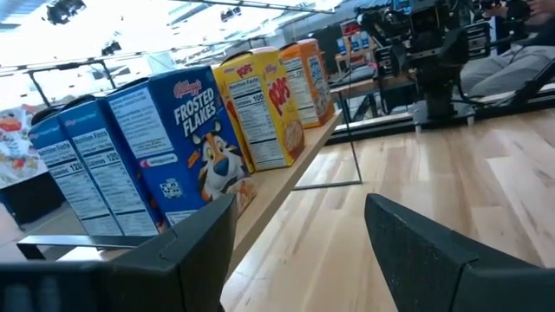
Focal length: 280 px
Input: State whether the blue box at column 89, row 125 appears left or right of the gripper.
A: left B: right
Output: A
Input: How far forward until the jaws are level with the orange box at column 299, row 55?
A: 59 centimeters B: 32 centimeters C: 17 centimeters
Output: B
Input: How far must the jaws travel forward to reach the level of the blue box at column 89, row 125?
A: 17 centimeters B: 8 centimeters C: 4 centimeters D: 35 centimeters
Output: B
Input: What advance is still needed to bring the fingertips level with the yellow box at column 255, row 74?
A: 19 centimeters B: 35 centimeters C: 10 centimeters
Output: A
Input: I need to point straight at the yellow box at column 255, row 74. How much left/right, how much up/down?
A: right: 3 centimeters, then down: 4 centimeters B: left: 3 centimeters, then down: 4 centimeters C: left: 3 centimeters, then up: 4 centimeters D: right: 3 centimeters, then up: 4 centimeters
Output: C
